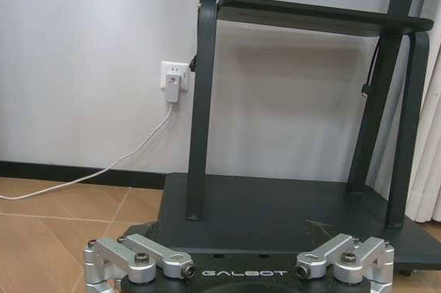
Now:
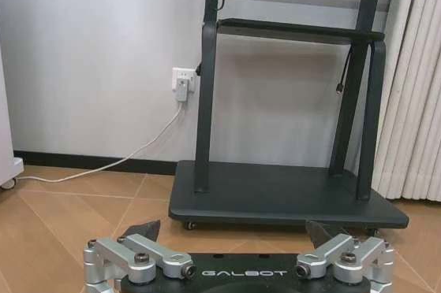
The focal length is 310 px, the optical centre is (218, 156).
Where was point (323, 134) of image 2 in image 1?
[340, 143]
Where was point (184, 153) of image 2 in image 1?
[176, 163]
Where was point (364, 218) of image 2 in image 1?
[402, 257]
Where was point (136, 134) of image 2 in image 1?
[117, 140]
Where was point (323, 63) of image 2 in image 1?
[342, 59]
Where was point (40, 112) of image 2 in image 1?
[0, 112]
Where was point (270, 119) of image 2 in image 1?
[278, 124]
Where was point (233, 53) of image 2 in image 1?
[236, 45]
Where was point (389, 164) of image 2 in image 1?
[420, 181]
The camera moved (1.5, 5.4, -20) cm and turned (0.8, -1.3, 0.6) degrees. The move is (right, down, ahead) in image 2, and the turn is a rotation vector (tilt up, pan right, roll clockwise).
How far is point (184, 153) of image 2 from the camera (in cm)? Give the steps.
Match in image 1: (176, 163)
Lens distortion: small
Without the rotation = (176, 163) rotated by (-0.8, 1.3, -0.6) degrees = (183, 168)
Parallax in y = 168 − 153 = 15 px
Pixels from centre = 168 − 156 = 12 px
Depth = (focal length × move down − pixels from centre × move ahead) ÷ parallax = (310 × 5.4 − 12 × (-20)) ÷ 15 = (1674 − (-240)) ÷ 15 = 1914 ÷ 15 = 127.6 cm
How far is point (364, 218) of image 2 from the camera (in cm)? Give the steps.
Match in image 1: (402, 257)
Lens distortion: small
Without the rotation = (402, 257) rotated by (-0.8, 1.3, -0.6) degrees = (414, 261)
Parallax in x = 414 − 364 = 50 px
Pixels from centre = 414 − 218 = 196 px
Depth = (focal length × move right − pixels from centre × move ahead) ÷ parallax = (310 × 1.5 − 196 × (-20)) ÷ 50 = (465 − (-3920)) ÷ 50 = 4385 ÷ 50 = 87.7 cm
